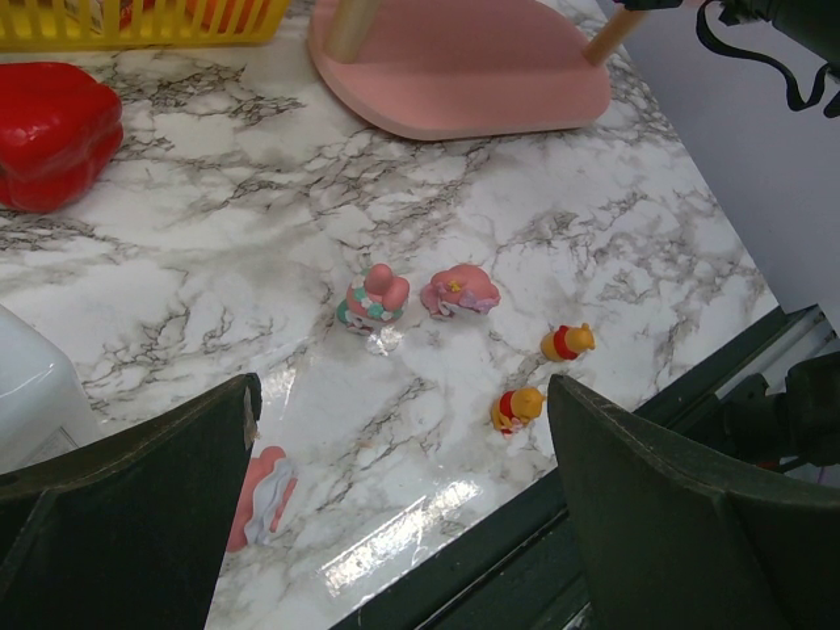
> Could you tell me the width of the small pink toy at pixel (456, 289)? [centimetres]
3.4
> Where along the depth axis is the yellow basket at pixel (47, 25), counting from the camera? [centimetres]
34.0
> What would a ruler say the small pink toy at pixel (456, 289) is, lengthwise? [centimetres]
6.3
> If you measured from the camera, would the small pink toy at pixel (456, 289) or the red pepper at pixel (59, 117) be closer?
red pepper
